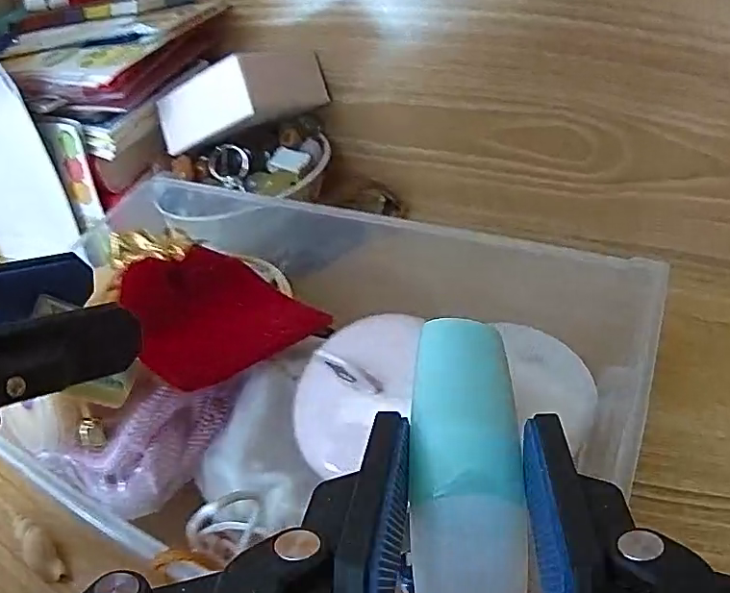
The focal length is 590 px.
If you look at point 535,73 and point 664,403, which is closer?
point 664,403

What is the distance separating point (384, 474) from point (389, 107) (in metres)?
0.277

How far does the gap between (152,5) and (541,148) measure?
248mm

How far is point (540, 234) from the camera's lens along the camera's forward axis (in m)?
0.345

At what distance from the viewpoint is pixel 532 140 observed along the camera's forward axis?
0.311 meters

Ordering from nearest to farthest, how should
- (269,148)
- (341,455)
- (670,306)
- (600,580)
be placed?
(600,580), (341,455), (670,306), (269,148)

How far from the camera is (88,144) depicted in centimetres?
30.9

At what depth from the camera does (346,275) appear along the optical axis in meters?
0.271

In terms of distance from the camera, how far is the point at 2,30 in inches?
14.23

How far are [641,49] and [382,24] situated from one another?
0.140 metres

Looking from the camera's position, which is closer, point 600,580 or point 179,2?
point 600,580

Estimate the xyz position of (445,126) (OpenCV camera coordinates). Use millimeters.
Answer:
(45, -98, 329)

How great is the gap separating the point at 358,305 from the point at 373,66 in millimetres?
143

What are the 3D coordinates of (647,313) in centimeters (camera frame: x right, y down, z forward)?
(9.3, 0.6, 18.2)

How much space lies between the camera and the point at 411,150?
0.348 m

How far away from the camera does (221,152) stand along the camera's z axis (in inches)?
12.52

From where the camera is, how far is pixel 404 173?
14.17 inches

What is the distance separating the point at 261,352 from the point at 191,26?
0.721ft

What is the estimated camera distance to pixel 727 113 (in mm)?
249

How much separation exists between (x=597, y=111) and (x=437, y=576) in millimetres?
258

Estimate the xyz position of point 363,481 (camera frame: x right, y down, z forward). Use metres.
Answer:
(-0.001, 0.031, 0.098)

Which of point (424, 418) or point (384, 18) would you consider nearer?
point (424, 418)

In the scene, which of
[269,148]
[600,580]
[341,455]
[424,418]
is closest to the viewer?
[600,580]
